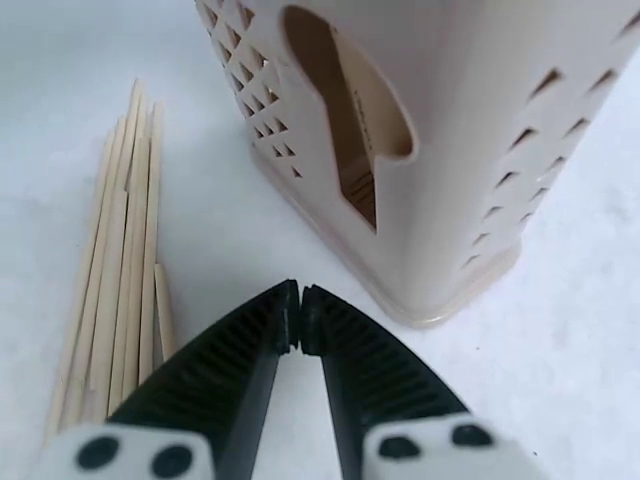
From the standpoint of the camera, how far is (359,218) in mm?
159

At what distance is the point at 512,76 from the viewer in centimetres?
7.6

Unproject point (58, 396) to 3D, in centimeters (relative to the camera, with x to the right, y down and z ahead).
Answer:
(-11.6, 6.7, 19.5)

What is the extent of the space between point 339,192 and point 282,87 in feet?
0.134

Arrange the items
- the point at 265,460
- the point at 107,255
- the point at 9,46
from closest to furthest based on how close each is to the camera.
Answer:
the point at 265,460 → the point at 107,255 → the point at 9,46

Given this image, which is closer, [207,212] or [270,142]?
[270,142]

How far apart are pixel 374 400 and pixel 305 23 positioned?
0.086 m

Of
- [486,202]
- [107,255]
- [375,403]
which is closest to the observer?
[375,403]

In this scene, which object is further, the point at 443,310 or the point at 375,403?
the point at 443,310

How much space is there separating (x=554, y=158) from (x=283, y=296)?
0.085 metres

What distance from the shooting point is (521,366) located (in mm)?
179

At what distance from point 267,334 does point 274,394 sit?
0.272ft

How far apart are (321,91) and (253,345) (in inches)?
2.71

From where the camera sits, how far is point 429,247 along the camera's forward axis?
0.132 meters

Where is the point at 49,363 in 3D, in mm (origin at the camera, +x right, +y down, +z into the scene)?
(-125, 55, 203)

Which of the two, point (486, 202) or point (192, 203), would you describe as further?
point (192, 203)

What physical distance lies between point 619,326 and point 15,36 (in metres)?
0.430

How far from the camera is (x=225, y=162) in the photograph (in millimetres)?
249

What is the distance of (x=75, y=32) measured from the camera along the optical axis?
1.084ft

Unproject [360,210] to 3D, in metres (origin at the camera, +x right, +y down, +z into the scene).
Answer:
(0.011, -0.010, 0.155)

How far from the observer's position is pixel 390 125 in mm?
103

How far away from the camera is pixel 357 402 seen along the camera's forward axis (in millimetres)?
88

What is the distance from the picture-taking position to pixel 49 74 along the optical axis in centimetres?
30.8
